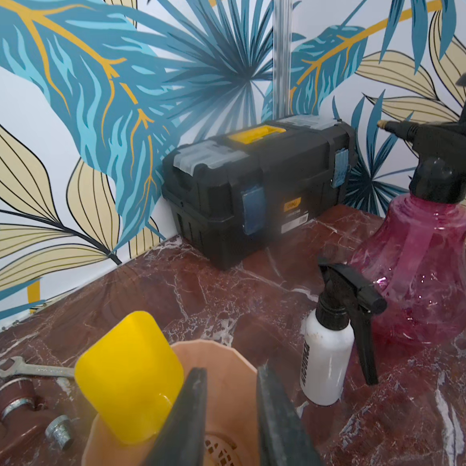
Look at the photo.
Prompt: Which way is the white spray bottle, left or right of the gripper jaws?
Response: right

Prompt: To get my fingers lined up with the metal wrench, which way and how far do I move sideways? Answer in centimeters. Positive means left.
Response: 28.8

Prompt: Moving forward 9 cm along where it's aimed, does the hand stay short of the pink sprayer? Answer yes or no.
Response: Yes.

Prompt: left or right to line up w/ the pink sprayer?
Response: right

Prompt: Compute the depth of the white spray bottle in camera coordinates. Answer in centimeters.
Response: 25.7

